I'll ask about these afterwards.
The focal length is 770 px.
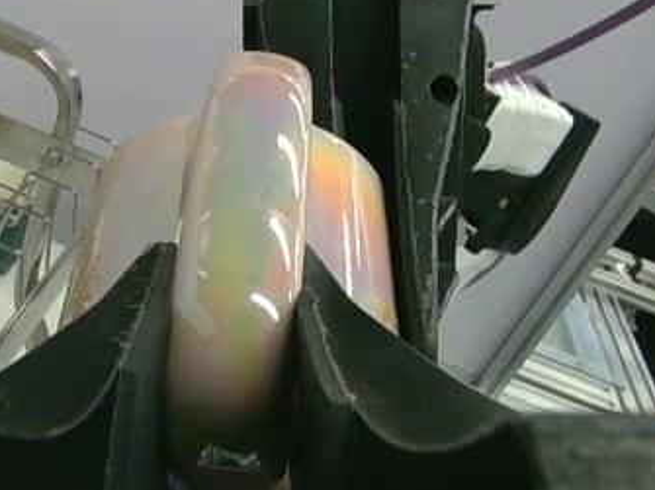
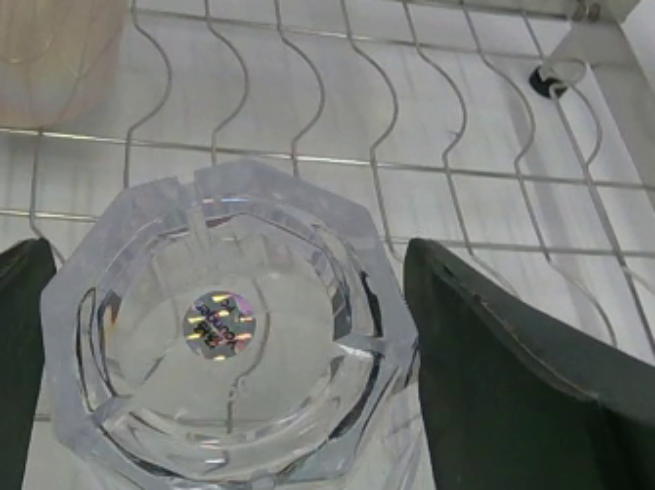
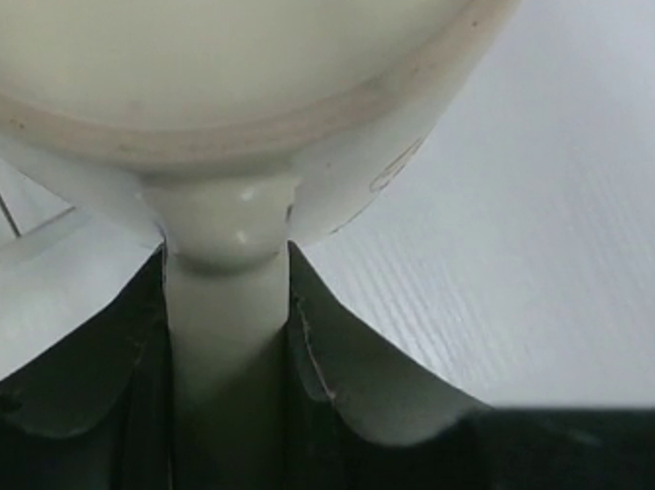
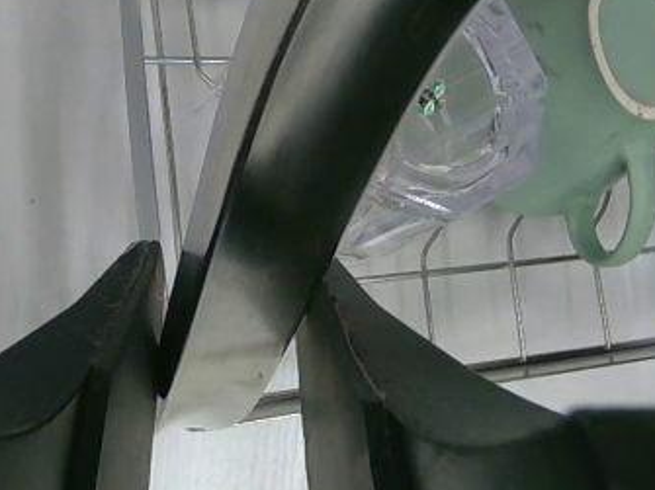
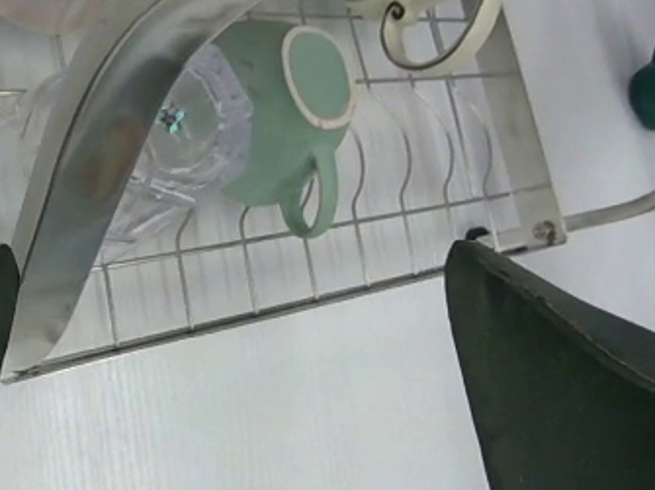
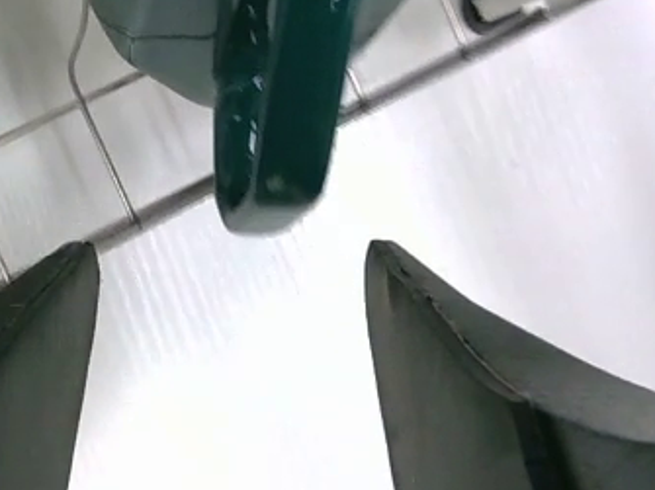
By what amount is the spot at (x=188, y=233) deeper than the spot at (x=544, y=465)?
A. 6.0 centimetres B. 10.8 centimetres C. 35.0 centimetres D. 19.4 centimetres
D
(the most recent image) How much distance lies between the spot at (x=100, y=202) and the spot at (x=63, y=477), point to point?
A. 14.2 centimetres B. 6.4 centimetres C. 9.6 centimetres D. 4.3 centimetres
A
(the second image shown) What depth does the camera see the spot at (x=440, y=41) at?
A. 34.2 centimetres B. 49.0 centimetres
B
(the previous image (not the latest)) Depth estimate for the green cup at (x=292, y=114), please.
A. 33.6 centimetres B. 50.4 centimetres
A
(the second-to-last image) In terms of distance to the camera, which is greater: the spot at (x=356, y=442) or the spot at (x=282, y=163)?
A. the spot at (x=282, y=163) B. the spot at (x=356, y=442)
B
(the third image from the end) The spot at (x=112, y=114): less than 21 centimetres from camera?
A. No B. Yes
A
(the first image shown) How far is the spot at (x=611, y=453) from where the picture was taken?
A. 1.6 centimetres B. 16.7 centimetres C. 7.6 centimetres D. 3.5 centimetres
D
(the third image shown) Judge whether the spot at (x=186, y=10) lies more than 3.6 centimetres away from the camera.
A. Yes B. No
A
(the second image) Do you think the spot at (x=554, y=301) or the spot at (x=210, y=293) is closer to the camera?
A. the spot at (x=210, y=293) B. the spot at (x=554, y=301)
A
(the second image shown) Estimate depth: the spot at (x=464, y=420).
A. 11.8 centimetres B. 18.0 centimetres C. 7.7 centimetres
A
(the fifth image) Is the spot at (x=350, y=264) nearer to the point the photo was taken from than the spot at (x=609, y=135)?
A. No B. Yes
B
